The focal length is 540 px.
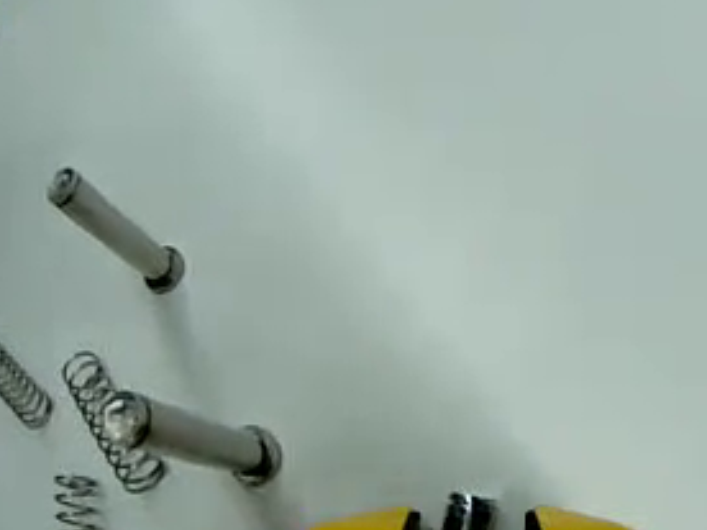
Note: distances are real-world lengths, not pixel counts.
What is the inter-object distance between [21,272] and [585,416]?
24.1cm

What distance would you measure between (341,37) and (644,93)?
0.127m

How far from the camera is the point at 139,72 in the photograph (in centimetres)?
25.9

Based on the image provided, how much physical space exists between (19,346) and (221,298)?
4.33 inches

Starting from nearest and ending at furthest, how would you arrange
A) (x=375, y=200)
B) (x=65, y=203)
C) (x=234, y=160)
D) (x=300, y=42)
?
1. (x=65, y=203)
2. (x=375, y=200)
3. (x=234, y=160)
4. (x=300, y=42)

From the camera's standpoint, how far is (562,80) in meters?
0.175

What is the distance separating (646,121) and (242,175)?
0.146 m

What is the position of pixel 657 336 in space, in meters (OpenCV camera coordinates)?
(0.080, 0.020, 0.127)

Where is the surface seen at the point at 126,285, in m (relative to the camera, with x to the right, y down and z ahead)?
(-0.087, 0.008, 0.193)

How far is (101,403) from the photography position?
0.557 ft

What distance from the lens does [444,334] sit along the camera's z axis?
0.147 metres

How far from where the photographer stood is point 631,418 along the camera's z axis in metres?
0.121

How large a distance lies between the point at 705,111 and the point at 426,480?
0.151m

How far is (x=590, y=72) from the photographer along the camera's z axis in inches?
6.79

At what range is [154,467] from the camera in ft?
0.507

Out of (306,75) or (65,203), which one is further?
(306,75)

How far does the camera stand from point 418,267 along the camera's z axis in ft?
0.521

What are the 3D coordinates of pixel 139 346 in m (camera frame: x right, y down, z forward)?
(-0.077, 0.028, 0.179)

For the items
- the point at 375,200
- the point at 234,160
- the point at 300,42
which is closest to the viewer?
the point at 375,200

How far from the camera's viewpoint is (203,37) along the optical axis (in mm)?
255

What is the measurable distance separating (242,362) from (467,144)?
3.98 inches

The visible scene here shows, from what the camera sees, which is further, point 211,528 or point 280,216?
point 280,216
